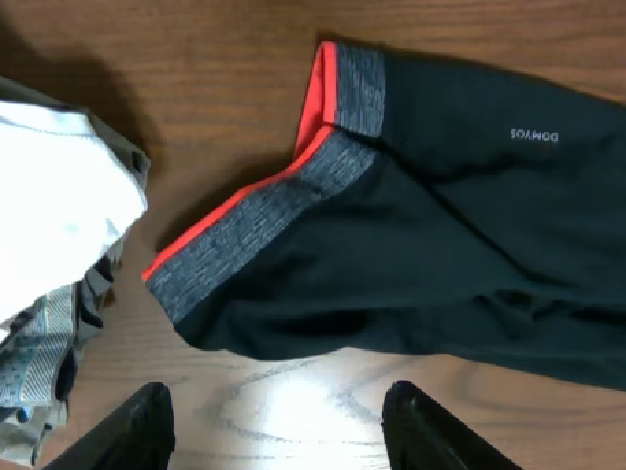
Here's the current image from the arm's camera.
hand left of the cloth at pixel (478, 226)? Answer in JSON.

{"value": true}

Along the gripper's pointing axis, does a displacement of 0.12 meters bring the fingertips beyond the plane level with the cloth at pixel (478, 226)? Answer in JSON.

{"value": false}

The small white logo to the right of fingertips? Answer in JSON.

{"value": true}

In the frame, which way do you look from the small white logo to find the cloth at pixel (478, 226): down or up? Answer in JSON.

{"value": "down"}

